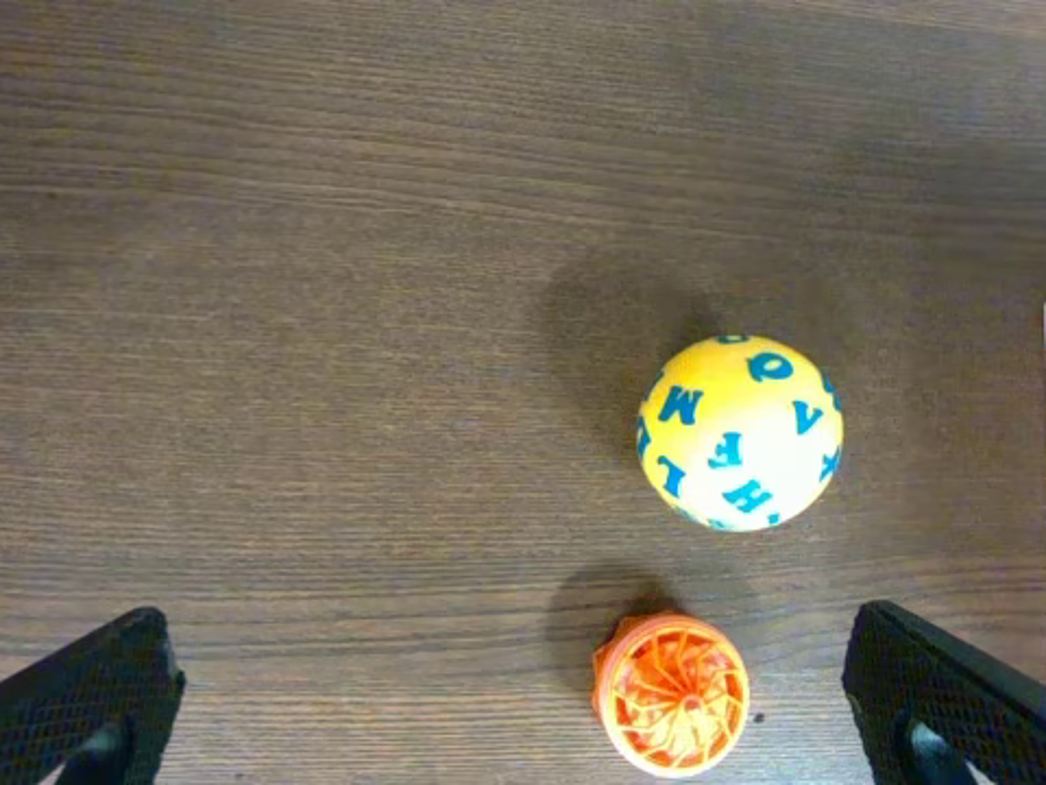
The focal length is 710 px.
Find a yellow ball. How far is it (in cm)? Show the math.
Location: (742, 426)
Edge pixels: (637, 433), (842, 433)
Size in the image = 842 − 637 = 205 px
True size ≈ 6.3 cm
Distance = focal length × true size ÷ size in the image = 710 × 6.3 ÷ 205 = 21.8 cm
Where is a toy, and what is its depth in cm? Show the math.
Location: (670, 666)
Edge pixels: (593, 695), (748, 695)
Size in the image = 748 − 593 = 155 px
True size ≈ 5.3 cm
Distance = focal length × true size ÷ size in the image = 710 × 5.3 ÷ 155 = 24.3 cm
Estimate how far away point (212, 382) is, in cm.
25.3
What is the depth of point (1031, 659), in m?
0.282
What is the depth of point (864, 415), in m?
0.286
